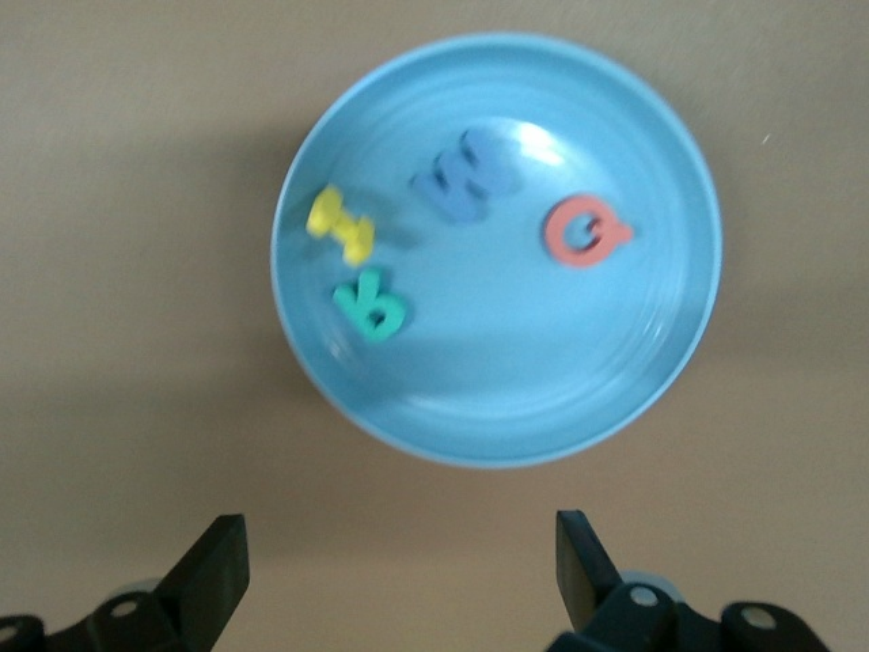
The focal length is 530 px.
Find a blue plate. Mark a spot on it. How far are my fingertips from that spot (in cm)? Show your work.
Where the fingertips would meet: at (402, 519), depth ≈ 16.4 cm
Blue plate: at (523, 353), depth ≈ 26.7 cm
Forward = object depth - fingertip depth = 26.7 - 16.4 = 10.3 cm
Right of the fingertips ≈ 5.4 cm
Down from the fingertips ≈ -4.7 cm
Total distance = √(forward² + right² + down²) = √(10.3² + 5.4² + (-4.7)²) = 12.5 cm
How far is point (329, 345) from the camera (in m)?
0.263
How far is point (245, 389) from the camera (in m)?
0.293
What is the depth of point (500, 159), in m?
0.232
